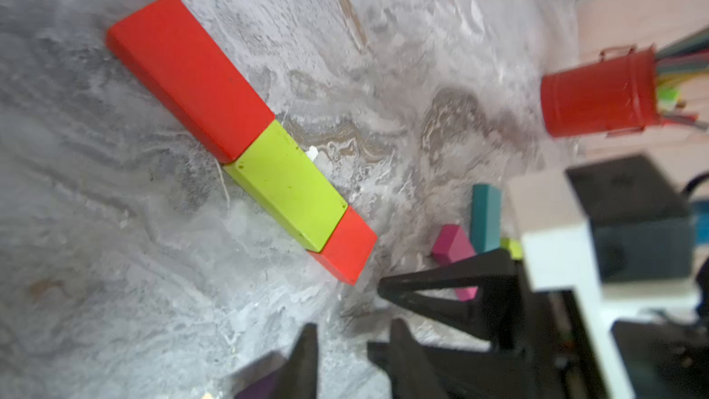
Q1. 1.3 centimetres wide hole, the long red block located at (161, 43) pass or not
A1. no

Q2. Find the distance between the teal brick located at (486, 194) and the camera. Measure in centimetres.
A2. The camera is 27.3 centimetres from the teal brick located at (486, 194).

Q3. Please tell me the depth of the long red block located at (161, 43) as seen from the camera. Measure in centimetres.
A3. I'd estimate 11.4 centimetres.

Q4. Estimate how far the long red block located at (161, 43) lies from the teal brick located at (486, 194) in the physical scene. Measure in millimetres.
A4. It's about 259 millimetres.

